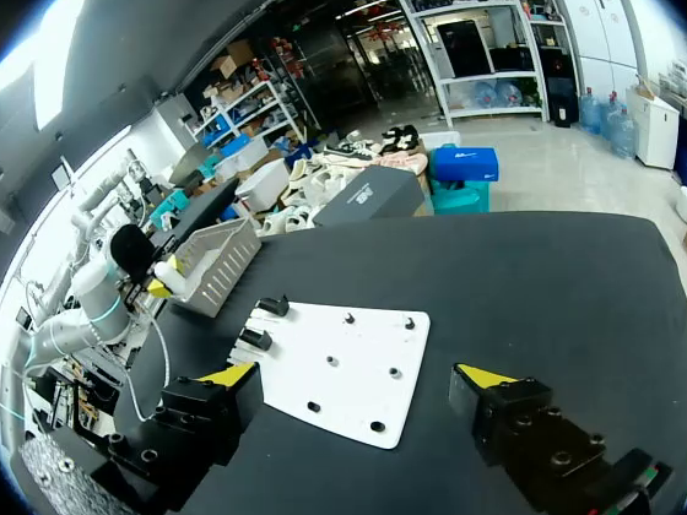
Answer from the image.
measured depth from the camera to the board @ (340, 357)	1.0 feet.
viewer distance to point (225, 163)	8.4 feet.
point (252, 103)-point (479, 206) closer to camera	Point (479, 206).
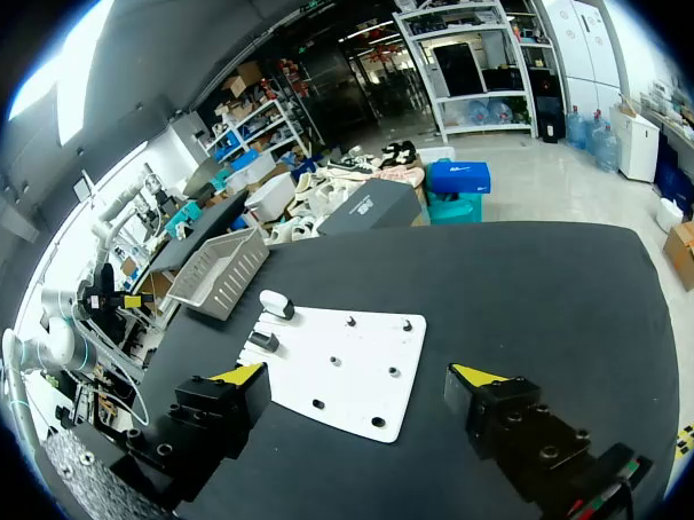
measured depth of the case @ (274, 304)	1.2 feet.
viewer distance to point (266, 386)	0.3 feet.
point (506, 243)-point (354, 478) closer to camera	Point (354, 478).
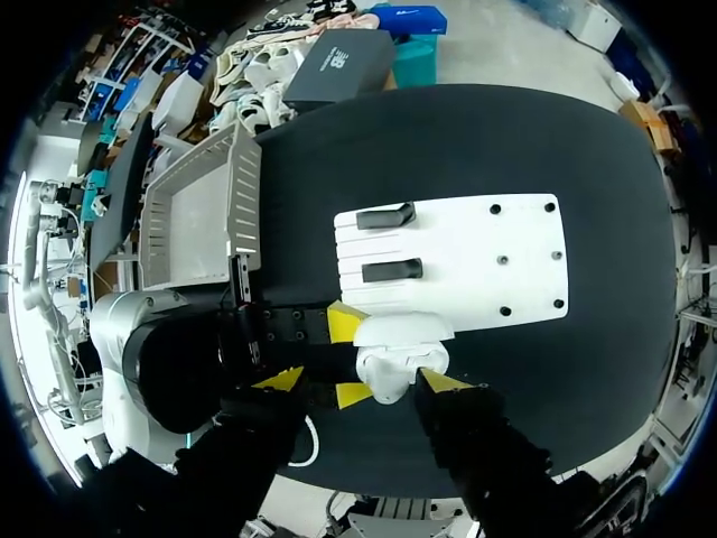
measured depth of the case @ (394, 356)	0.4 feet.
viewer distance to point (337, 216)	1.0 feet.
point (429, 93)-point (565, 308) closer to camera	Point (565, 308).
